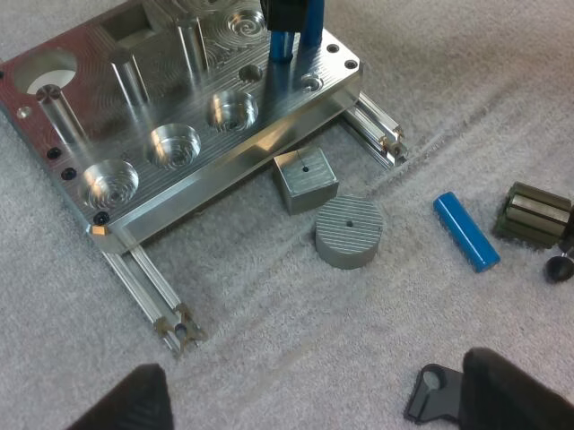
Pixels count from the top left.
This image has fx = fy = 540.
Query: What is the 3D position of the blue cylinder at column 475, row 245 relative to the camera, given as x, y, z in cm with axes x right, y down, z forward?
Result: (13.1, 1.6, 40.6)
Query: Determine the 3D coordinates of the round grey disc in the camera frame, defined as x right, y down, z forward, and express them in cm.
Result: (3.8, -0.2, 40.0)
